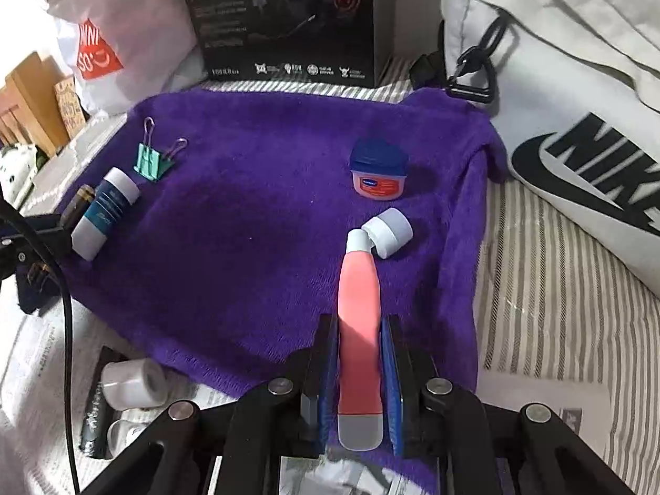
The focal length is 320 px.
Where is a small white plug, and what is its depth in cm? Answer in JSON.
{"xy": [393, 233], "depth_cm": 17.6}
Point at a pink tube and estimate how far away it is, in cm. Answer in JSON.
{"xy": [360, 303], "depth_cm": 12.1}
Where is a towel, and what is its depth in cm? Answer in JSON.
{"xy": [274, 211], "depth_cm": 21.5}
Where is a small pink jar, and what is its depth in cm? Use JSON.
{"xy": [380, 173], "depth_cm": 19.3}
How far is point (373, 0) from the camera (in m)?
0.222
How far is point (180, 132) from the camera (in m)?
0.270
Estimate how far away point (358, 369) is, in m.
0.107
